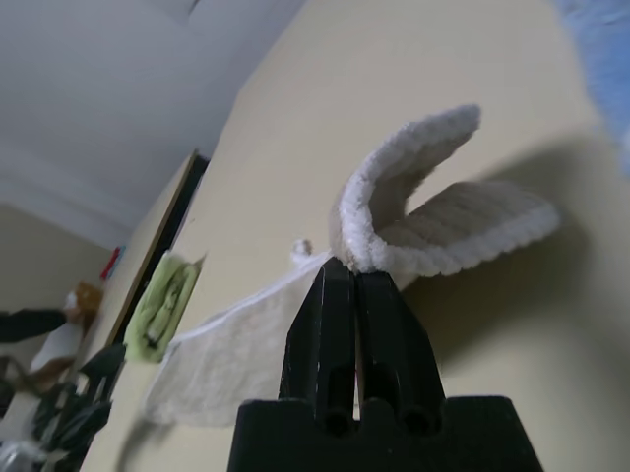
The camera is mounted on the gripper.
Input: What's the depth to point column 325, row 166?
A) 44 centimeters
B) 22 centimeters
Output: A) 44 centimeters
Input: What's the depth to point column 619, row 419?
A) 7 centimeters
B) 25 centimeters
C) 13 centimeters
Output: C) 13 centimeters
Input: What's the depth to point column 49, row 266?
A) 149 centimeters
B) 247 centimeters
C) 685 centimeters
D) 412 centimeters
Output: B) 247 centimeters
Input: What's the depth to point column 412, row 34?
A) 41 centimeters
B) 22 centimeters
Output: A) 41 centimeters
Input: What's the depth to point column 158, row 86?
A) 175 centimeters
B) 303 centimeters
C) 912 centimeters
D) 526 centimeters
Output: A) 175 centimeters
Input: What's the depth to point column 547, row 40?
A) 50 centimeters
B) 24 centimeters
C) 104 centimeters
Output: B) 24 centimeters
